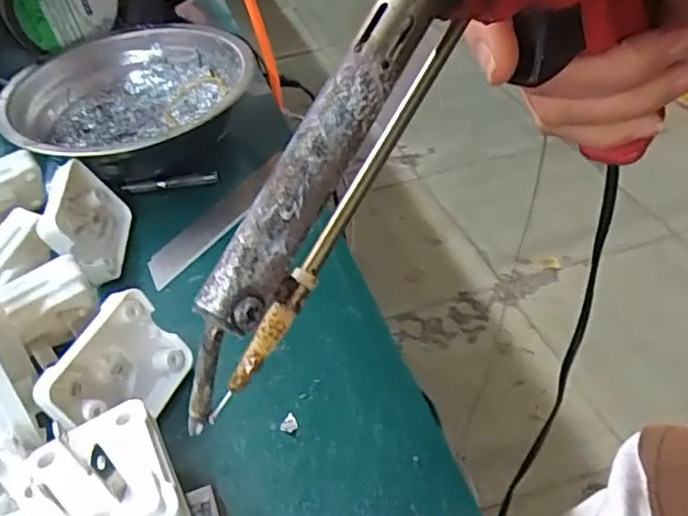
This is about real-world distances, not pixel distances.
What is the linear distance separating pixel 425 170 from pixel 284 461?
4.654 ft

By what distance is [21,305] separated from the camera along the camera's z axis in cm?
21.4

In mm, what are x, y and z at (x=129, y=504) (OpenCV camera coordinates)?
(-55, 63, 159)

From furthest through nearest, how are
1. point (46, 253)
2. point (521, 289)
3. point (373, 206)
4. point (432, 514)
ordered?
1. point (373, 206)
2. point (521, 289)
3. point (46, 253)
4. point (432, 514)

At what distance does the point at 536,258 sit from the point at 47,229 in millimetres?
1159

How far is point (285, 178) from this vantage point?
5.04 inches

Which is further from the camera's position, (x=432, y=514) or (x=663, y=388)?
(x=663, y=388)

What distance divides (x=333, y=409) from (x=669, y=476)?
236 mm

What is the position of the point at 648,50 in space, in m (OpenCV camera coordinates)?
(0.093, -0.064, 0.198)

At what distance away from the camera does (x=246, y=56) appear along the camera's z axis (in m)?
0.331

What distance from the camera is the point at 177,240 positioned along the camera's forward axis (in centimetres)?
28.5

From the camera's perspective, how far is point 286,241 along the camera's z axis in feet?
0.417

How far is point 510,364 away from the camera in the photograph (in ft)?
3.672

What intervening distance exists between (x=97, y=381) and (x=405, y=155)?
58.68 inches

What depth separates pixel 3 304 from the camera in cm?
21.1

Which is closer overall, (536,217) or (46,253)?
(46,253)

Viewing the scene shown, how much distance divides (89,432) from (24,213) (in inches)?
4.28

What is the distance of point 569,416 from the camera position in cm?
109.5

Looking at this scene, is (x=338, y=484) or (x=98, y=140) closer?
(x=338, y=484)

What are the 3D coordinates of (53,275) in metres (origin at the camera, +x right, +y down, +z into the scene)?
(-0.104, 0.006, 0.220)

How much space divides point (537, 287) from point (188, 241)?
41.94 inches

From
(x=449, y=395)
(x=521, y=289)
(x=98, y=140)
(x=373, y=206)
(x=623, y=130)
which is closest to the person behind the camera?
(x=623, y=130)

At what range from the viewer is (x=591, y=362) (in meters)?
1.158
